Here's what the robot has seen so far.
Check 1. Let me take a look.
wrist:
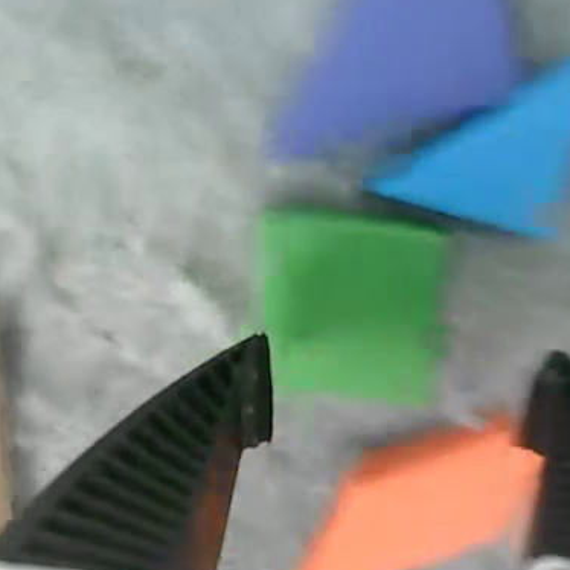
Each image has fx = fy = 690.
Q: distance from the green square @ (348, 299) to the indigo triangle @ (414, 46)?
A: 4.8cm
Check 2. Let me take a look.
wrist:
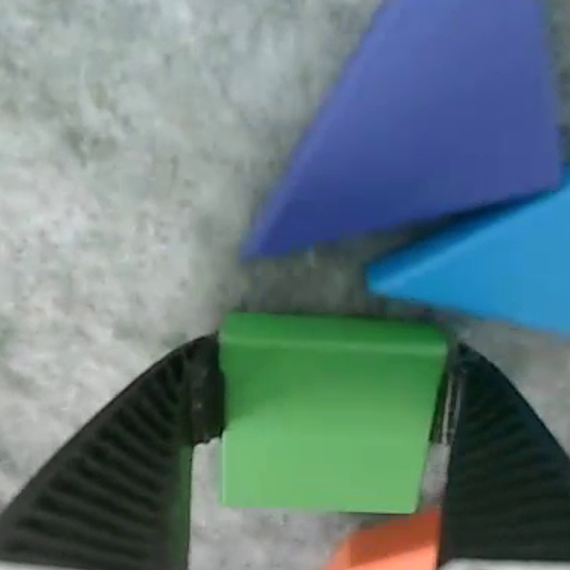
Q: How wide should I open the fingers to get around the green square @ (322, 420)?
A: 3.6cm
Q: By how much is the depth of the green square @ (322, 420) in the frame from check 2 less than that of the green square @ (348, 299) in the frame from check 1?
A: 2.0cm
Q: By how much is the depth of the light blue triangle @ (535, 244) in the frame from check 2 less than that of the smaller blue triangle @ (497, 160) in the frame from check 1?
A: 2.5cm
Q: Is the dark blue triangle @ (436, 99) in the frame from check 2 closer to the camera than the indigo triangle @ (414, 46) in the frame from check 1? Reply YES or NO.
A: YES
